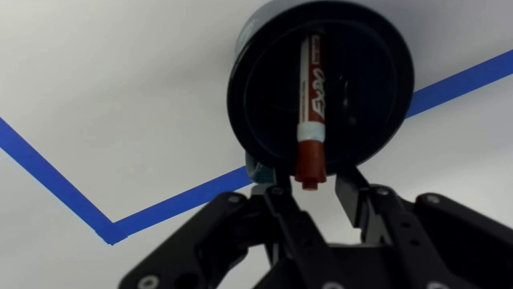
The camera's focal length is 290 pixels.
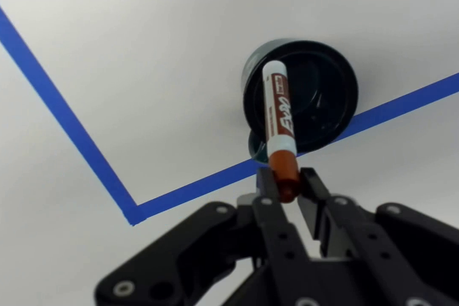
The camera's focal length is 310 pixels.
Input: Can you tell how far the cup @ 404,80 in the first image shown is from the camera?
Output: about 16.2 cm
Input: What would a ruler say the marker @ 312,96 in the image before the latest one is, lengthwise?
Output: about 10.2 cm
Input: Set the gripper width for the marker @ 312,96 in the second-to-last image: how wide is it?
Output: about 1.6 cm
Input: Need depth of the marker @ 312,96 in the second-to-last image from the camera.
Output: about 18.4 cm
